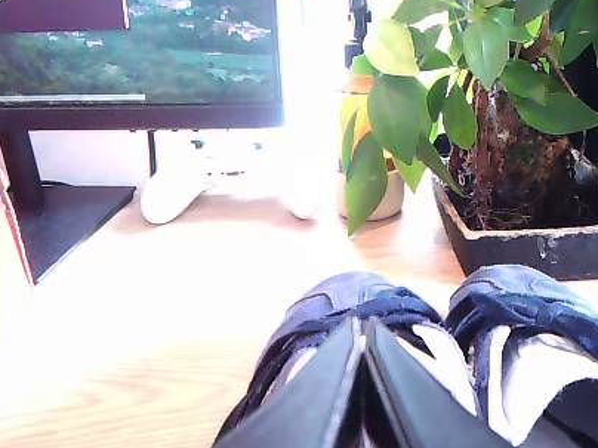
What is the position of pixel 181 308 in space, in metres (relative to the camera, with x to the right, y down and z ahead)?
(-0.079, 0.057, 0.466)

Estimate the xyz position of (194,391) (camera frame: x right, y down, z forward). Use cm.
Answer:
(-5.7, 9.2, 38.4)

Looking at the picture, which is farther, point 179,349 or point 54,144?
point 54,144

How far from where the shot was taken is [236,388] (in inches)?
15.09

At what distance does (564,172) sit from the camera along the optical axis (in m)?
0.504

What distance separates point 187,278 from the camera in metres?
0.502

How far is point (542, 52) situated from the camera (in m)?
0.428

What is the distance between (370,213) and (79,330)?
235 millimetres

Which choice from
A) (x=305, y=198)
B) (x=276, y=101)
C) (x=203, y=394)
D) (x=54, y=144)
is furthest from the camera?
(x=54, y=144)

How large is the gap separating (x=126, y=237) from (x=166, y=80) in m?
0.164

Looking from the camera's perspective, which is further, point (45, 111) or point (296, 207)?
point (296, 207)

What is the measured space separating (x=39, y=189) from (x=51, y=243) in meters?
0.094

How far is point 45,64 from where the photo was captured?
1.563 feet

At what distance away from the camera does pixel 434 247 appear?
0.515 meters

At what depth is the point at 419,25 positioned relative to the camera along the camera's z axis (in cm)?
42.2

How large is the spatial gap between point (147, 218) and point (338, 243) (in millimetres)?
172

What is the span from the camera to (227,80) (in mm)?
454
